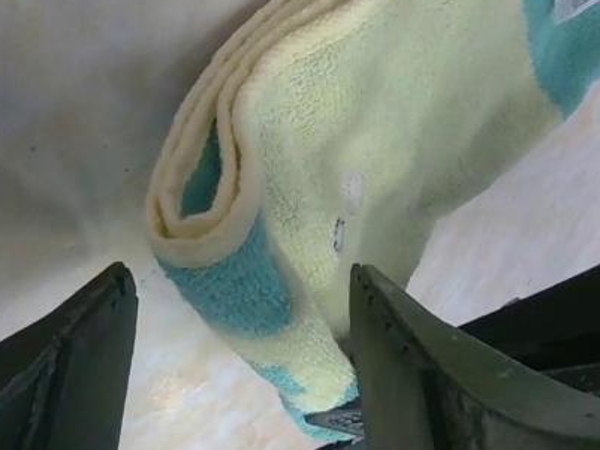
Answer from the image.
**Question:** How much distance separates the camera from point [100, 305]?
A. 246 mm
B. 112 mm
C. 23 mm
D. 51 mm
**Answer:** B. 112 mm

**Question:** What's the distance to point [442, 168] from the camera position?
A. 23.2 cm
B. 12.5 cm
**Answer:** A. 23.2 cm

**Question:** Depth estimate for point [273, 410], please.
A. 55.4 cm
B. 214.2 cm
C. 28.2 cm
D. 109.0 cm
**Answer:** C. 28.2 cm

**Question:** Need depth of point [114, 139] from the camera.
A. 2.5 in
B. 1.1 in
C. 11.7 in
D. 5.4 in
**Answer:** D. 5.4 in

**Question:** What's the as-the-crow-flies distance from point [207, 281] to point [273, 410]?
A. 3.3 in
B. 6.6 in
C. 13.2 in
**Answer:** B. 6.6 in

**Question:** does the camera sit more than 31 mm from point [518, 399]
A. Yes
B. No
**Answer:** A. Yes

